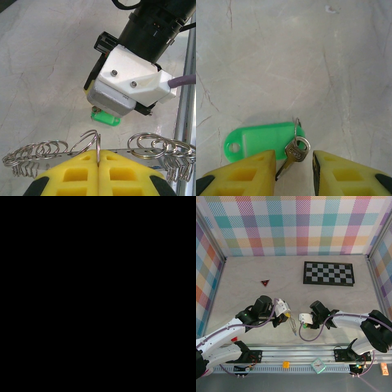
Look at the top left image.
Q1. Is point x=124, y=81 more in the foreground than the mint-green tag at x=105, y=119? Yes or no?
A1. Yes.

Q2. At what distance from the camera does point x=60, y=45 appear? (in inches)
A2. Roughly 12.7 inches.

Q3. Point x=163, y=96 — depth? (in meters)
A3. The depth is 0.123 meters.

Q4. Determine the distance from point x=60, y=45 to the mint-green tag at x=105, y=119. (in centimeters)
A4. roughly 18.1 centimeters

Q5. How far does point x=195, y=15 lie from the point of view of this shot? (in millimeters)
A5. The depth is 422 millimeters.

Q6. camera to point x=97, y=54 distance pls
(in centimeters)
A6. Around 32.1 centimeters.

